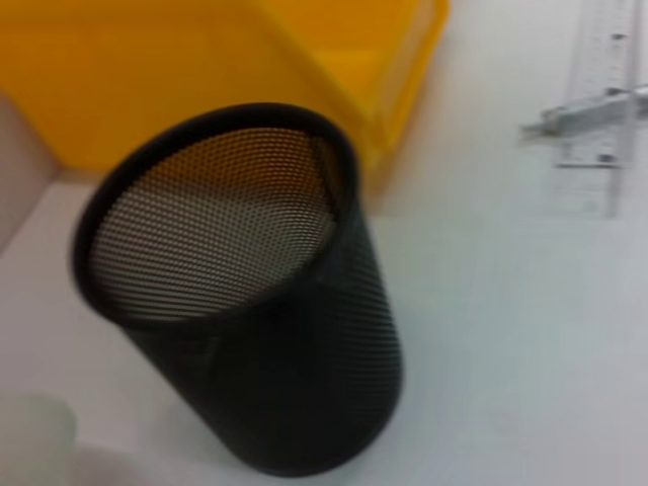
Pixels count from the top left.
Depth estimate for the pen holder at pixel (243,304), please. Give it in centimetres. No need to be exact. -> 14 cm
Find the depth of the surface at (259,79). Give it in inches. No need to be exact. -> 10 in
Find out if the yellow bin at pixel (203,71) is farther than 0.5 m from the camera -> nope
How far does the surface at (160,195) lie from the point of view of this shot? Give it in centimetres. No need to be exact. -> 20 cm
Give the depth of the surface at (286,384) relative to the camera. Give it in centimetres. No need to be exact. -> 17 cm
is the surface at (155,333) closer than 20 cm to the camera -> yep
